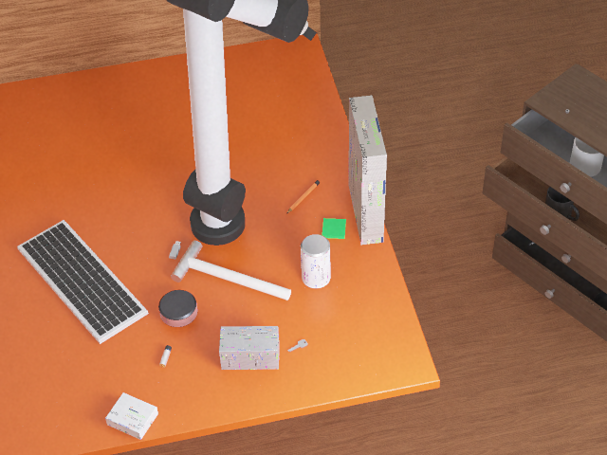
Operator: distance camera the box located at 249,348
(in m) Number only.
Robot: 2.57
Operator: Range to the spot at 581,85? (in m) Number only.
Robot: 3.45
Operator: Which object lies further away from the lens, the can located at 315,261 or the spot at 170,445?
Robot: spot at 170,445
Operator: Which is at a greater distance from the camera, the spot at 168,446 or the spot at 190,200?
Robot: spot at 168,446
Operator: Please estimate how far the spot at 283,377 lies from the hammer located at 224,273. (in m) Number only.
Robot: 0.31
Operator: Distance of the spot at 63,221 from the lens? (in m) Number only.
Robot: 2.89
